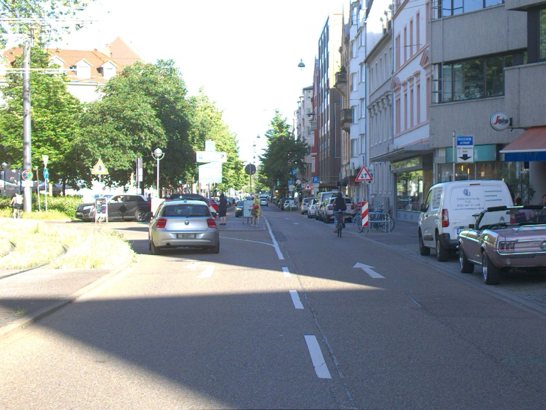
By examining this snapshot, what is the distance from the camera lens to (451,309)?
1593 centimetres

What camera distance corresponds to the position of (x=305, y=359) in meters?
11.0

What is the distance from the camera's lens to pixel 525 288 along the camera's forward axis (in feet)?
64.3

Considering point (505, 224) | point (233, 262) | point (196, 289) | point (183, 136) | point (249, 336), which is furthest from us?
point (183, 136)

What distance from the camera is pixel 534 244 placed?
1951 cm

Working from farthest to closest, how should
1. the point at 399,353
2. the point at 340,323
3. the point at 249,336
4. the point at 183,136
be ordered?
the point at 183,136, the point at 340,323, the point at 249,336, the point at 399,353

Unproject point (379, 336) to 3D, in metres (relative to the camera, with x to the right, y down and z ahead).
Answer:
(1.17, 1.43, 12.90)

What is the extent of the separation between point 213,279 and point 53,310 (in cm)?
632

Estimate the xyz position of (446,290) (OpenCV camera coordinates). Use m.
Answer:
(2.82, 1.38, 19.05)

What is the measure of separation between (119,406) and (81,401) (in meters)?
0.39

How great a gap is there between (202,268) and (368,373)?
556 inches

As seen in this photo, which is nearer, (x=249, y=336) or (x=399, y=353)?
(x=399, y=353)

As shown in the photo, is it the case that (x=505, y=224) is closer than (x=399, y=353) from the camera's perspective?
No

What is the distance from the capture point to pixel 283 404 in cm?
859

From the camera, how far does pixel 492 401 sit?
9.01 m

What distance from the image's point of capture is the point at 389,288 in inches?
747

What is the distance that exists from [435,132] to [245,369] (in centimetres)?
5016

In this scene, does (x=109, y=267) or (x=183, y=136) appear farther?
(x=183, y=136)

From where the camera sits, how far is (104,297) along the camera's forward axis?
1734cm

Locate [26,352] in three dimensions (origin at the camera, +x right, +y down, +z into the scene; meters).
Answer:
(-2.35, 1.39, 11.16)

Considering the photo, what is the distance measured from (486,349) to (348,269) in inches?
448

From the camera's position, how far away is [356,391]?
30.6 feet

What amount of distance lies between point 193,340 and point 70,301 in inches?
184
